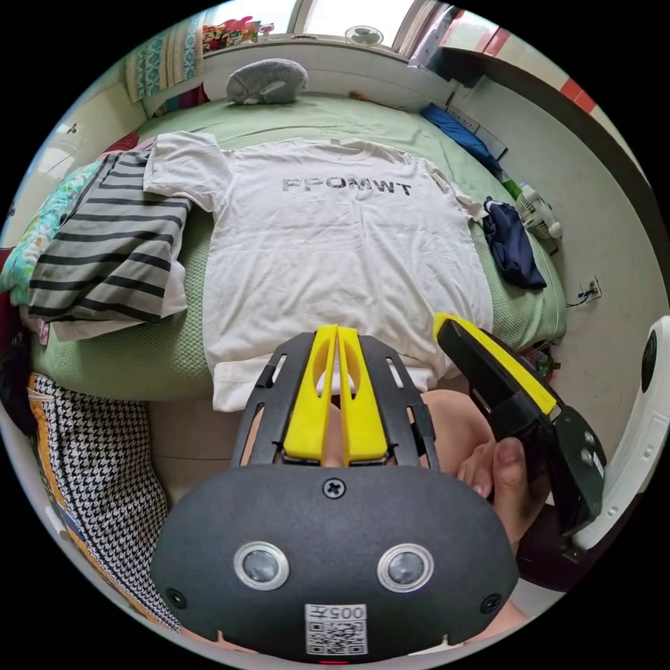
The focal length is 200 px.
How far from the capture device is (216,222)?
12.91 inches

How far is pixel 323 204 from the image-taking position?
394 mm

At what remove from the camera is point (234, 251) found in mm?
338

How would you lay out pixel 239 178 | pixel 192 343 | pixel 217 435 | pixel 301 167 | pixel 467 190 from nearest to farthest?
pixel 192 343
pixel 239 178
pixel 301 167
pixel 467 190
pixel 217 435

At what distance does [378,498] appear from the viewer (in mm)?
44

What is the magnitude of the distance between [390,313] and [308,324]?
0.488 feet

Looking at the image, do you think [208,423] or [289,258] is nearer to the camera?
[289,258]

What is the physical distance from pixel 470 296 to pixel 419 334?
17.8 centimetres

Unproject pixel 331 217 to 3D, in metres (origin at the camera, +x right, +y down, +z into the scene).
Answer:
(-0.012, -0.271, 0.389)

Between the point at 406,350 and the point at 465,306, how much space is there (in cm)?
18.0

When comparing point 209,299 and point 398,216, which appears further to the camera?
point 398,216

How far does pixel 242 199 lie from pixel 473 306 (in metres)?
0.591

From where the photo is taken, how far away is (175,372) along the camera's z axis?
30.1cm

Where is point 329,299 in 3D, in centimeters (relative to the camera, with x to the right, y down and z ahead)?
(-1.4, -7.0, 34.1)

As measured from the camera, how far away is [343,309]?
1.123 feet

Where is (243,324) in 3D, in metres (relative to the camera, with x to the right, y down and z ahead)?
(-0.160, -0.025, 0.316)

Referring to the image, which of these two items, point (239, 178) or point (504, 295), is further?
point (504, 295)

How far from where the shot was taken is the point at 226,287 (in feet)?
1.049

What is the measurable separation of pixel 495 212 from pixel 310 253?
0.630 m

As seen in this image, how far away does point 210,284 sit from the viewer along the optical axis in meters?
0.315

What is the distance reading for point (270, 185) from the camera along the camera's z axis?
15.10 inches

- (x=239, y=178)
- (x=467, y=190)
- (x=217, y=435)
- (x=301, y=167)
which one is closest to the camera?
(x=239, y=178)

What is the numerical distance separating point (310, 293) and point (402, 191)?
41.1 cm
